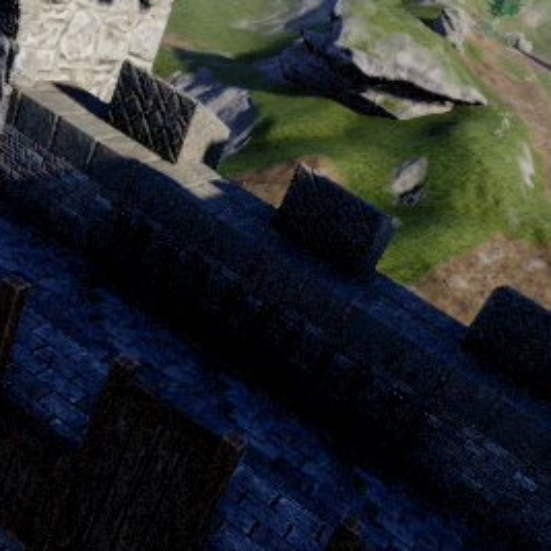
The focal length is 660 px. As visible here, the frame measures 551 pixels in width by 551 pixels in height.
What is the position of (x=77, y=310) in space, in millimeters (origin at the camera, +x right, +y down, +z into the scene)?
(-2519, 440, 8733)

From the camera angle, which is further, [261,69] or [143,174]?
[261,69]

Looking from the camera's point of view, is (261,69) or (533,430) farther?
(261,69)

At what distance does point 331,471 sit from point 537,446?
245cm

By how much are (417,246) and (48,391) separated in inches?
1233

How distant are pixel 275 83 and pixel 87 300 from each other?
47.0 meters

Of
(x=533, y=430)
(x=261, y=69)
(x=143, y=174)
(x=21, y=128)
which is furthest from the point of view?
(x=261, y=69)

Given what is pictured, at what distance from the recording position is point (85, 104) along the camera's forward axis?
33.1 ft

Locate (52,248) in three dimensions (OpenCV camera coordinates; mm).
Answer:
(-3138, -397, 9662)

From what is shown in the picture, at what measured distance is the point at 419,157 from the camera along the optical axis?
4328 centimetres

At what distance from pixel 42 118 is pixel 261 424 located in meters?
5.24

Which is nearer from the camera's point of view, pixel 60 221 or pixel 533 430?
pixel 533 430

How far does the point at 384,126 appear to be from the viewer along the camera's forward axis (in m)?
47.2

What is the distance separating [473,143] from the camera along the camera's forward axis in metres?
43.3

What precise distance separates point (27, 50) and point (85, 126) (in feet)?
4.37

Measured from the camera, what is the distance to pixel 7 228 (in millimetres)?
9670

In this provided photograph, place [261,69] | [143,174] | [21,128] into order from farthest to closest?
[261,69], [21,128], [143,174]

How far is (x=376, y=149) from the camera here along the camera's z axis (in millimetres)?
44462

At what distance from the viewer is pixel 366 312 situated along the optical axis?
8.07m

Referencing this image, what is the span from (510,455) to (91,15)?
868cm

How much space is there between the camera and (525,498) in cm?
781

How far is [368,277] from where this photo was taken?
891cm

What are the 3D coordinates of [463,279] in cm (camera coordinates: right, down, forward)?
(998, 18, 3414)
